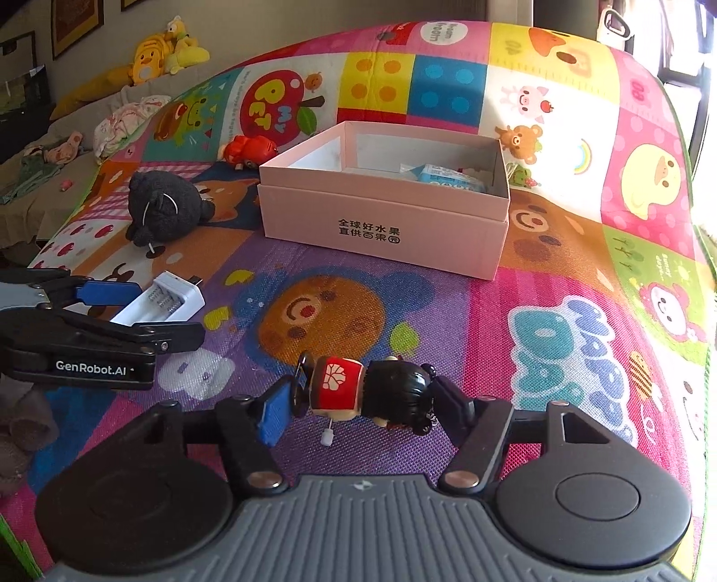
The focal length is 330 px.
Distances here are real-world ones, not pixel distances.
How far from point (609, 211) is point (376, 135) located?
13.82 inches

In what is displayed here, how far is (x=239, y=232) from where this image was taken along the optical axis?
0.306m

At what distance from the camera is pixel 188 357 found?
0.189 metres

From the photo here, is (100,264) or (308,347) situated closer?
(308,347)

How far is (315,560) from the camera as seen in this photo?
0.037 m

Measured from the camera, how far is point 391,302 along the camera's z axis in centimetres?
23.0

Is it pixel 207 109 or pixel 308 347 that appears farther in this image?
pixel 207 109

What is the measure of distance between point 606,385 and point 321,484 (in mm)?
194

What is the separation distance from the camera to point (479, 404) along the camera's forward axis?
0.311 feet

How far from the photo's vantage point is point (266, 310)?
0.225m

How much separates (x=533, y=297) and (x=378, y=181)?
0.143m

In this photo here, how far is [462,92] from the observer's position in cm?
37.1

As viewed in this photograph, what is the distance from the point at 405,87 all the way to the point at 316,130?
14.4 cm

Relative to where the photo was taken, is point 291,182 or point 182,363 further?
point 291,182

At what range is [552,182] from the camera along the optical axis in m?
0.394

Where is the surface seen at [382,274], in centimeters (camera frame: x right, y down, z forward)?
(1.5, -2.1, 25.3)

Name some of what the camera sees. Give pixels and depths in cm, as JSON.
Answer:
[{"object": "plush", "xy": [164, 208], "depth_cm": 26.2}, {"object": "doll", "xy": [372, 392], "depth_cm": 12.3}, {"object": "battery case", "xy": [164, 302], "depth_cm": 21.4}, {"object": "box", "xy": [386, 215], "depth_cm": 23.8}]

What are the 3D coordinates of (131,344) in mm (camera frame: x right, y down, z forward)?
(-112, 21, 134)
